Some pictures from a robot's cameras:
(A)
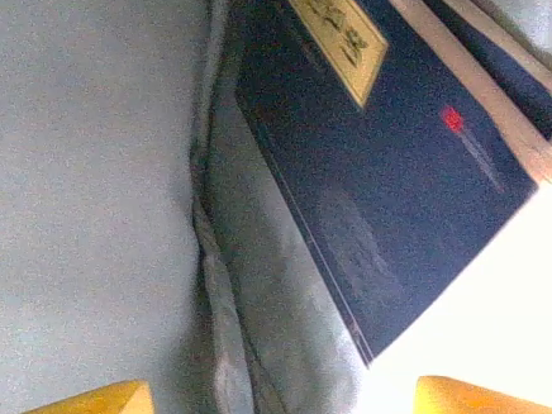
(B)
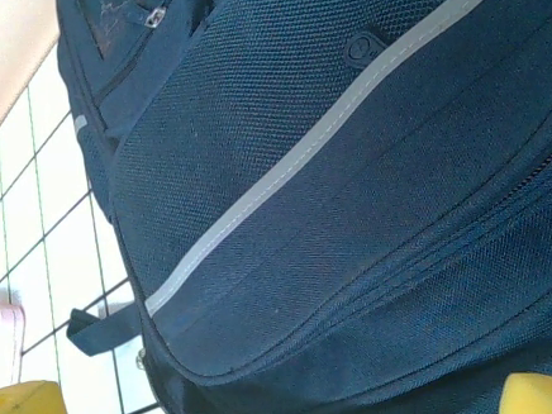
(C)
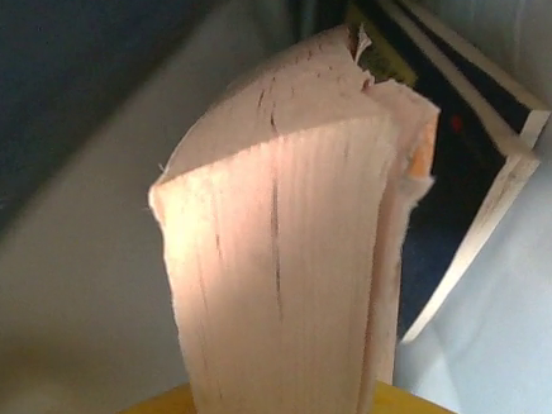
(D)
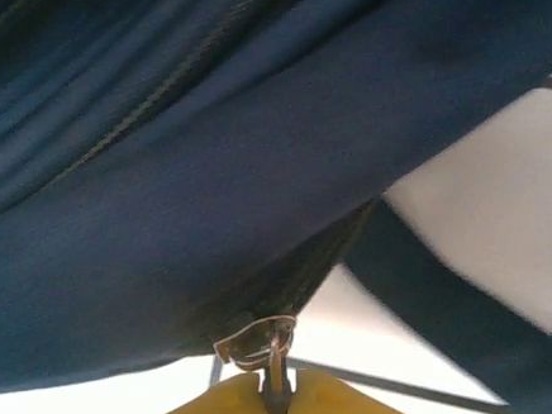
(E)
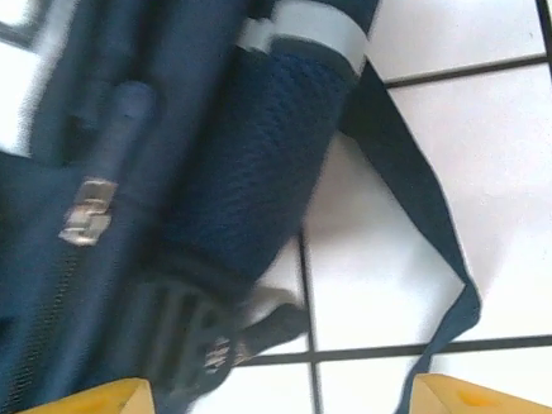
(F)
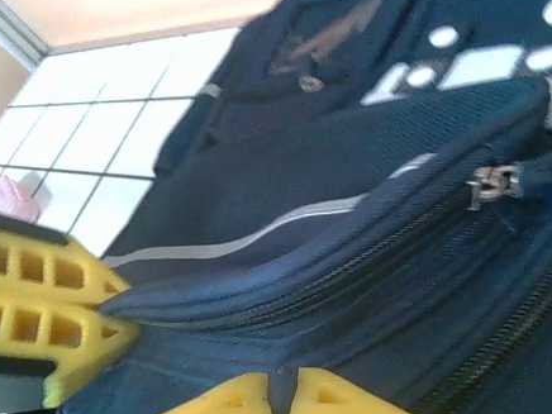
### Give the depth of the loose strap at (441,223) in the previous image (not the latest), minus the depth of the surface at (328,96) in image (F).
-12.1 cm

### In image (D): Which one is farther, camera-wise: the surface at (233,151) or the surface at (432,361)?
the surface at (432,361)

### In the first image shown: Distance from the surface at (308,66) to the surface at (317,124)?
2.6 cm

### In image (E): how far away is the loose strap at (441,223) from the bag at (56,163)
12.9 cm

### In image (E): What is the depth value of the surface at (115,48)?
14.4 cm

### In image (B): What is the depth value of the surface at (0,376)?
49.7 cm

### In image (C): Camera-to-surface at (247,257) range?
5.8 cm

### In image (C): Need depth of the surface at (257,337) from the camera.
6.1 cm

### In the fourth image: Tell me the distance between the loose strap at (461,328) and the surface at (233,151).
8.9 cm

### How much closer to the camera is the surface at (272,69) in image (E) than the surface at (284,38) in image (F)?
22.9 cm

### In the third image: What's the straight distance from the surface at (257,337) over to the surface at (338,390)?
1.2 cm

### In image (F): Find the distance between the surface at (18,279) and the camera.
15.2 cm

